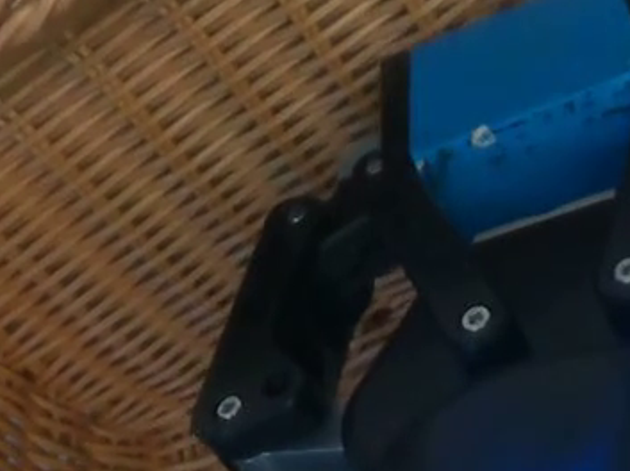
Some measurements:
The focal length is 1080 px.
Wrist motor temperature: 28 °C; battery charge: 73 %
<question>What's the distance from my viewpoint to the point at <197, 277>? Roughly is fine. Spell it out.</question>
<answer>thirty-two centimetres</answer>
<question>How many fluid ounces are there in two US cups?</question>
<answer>Two US cups contain 16 US fluid ounces.</answer>
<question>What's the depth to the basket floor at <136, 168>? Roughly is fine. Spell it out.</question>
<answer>twenty-nine centimetres</answer>
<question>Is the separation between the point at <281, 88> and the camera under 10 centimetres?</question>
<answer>no</answer>
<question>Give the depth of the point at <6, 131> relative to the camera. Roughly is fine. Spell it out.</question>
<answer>twenty-nine centimetres</answer>
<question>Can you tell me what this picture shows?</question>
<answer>A black robotic gripper with silver screws is holding or touching a worn blue block-like object against a woven wicker surface.</answer>
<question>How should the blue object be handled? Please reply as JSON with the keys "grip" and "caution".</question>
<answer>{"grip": "hold it steadily by opposite sides with moderate force", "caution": "avoid scraping its already worn edge"}</answer>
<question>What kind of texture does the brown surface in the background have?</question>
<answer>A woven wicker texture</answer>
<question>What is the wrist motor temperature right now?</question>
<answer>The wrist motor temperature is 28 °C.</answer>
